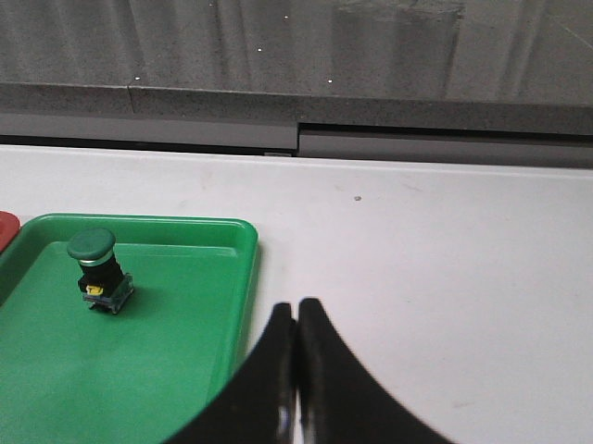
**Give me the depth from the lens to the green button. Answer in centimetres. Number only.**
38.6

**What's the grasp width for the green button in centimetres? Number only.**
3.6

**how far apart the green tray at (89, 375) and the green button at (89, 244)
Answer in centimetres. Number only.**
10.6

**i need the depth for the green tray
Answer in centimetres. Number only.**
37.6

